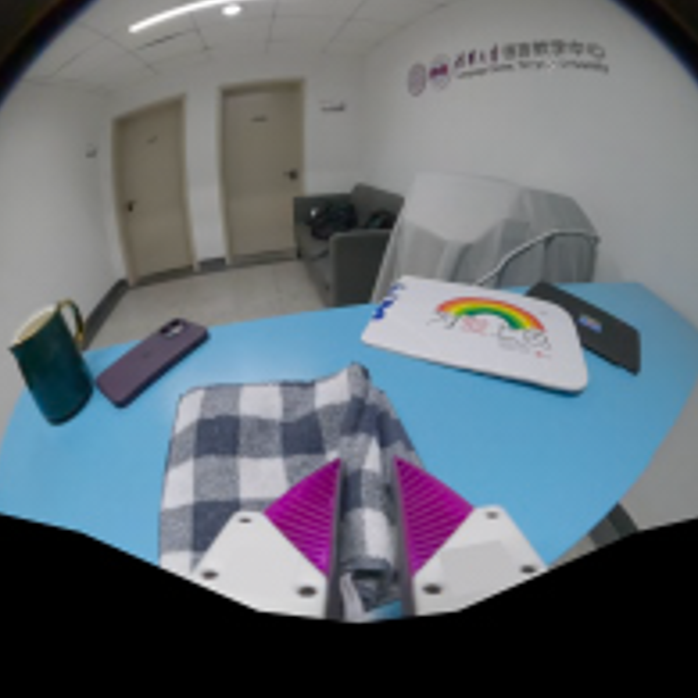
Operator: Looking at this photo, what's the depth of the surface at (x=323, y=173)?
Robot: About 3155 mm.
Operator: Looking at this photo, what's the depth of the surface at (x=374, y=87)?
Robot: About 2401 mm.
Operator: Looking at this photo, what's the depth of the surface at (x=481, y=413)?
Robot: About 284 mm.
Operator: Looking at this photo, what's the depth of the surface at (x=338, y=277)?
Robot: About 1702 mm.
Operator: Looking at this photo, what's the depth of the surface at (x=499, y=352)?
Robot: About 348 mm.
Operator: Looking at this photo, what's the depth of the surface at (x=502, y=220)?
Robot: About 712 mm.
